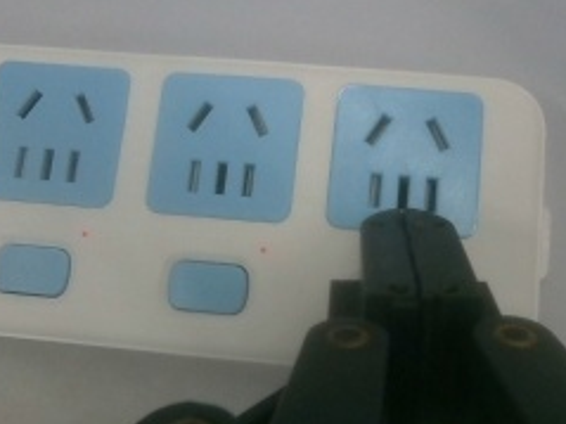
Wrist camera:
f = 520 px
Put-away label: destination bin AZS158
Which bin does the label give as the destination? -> Bin AZS158
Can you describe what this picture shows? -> A dark gripper reaches over a white power strip with blue socket panels and blue buttons, lying on a grey surface.
How far off is the strip @ (x=140, y=245) from whoever took this picture? Report lengths in millimetres. Digits only. -> 124
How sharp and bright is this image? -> The image is soft, slightly blurry and dimly lit with muted colours.
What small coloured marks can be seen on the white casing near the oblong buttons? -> There are tiny red dots on the white casing.
